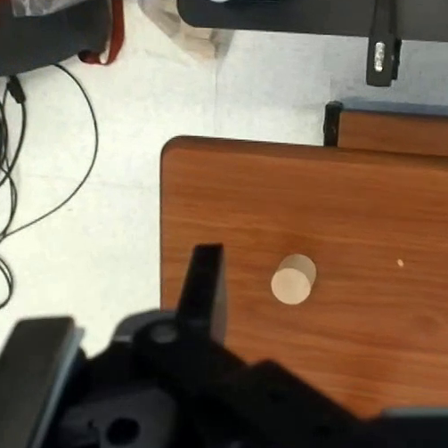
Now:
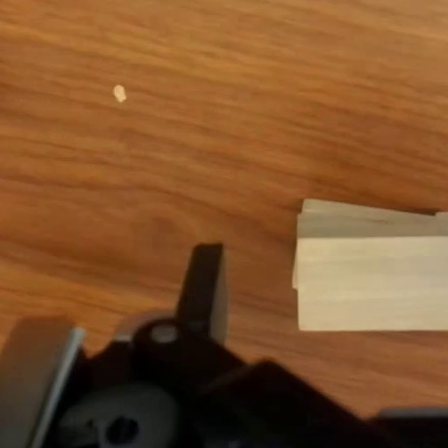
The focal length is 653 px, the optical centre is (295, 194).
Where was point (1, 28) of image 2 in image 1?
[343, 240]
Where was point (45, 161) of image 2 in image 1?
[367, 296]
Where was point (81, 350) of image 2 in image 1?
on the gripper
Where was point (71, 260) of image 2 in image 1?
[383, 340]
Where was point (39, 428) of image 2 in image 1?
on the gripper
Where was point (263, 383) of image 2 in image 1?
on the gripper
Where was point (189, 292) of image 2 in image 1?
on the gripper
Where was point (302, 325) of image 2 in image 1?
out of view
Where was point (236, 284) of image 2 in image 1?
out of view
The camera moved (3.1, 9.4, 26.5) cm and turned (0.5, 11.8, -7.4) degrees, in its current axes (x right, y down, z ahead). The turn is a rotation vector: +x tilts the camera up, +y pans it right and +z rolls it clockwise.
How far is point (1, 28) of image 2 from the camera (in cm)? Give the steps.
In image 1: (343, 240)
Lens distortion: small
Without the rotation = (343, 240) rotated by (-0.5, -11.8, 7.4) degrees = (201, 243)
Disparity in y = 243 - 28 = 215 px
Pixels from centre = 243 - 194 = 49 px
Depth = (focal length · move down - pixels from centre · move ahead) / disparity = (653 · 9.4 - 49 · 26.5) / 215 = (6138.2 - 1298.5) / 215 = 4839.7 / 215 = 22.5 cm
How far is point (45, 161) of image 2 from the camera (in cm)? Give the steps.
In image 1: (367, 296)
Lens distortion: small
Without the rotation = (367, 296) rotated by (-0.5, -11.8, 7.4) degrees = (218, 302)
Disparity in x = 218 - 45 = 173 px
Pixels from centre = 218 - 295 = -77 px
Depth = (focal length · move right - pixels from centre · move ahead) / disparity = (653 · 3.1 - (-77) · 26.5) / 173 = (2024.3 - (-2040.5)) / 173 = 4064.8 / 173 = 23.5 cm
